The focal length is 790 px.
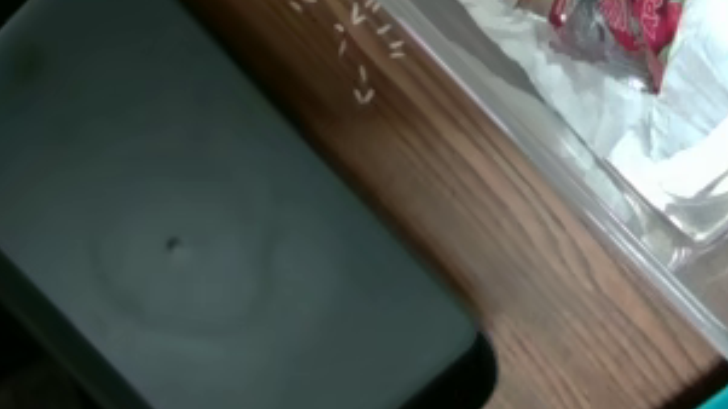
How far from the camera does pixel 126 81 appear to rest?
0.364 meters

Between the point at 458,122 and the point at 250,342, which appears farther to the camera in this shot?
the point at 250,342

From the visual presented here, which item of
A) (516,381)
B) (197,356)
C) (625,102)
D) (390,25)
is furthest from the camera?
(197,356)

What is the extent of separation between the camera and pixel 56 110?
0.373m

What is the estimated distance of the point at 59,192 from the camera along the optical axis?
38.2 centimetres

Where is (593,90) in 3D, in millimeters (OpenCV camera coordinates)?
(84, -42, 279)

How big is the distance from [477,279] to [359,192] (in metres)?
0.066

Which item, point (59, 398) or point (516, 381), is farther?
point (516, 381)

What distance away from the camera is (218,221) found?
371mm

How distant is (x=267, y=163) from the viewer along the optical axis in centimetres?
36.1

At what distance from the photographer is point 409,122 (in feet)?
1.133

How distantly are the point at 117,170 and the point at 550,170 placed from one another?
20.1 cm

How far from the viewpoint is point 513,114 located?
0.964 ft

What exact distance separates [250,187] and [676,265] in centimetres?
19.2

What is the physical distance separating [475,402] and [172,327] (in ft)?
0.475

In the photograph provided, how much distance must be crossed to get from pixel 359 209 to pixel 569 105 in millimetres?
114

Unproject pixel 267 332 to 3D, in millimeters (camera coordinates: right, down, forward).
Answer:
(-43, 58, 379)

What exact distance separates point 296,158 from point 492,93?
0.112 meters

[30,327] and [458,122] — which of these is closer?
[458,122]

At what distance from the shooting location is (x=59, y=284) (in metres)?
0.393

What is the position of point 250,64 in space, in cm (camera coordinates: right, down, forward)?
(-5.0, -6.3, 35.3)

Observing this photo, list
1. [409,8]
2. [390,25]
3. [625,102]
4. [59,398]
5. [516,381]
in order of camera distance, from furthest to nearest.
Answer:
1. [516,381]
2. [390,25]
3. [625,102]
4. [409,8]
5. [59,398]

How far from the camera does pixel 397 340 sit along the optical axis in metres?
0.368
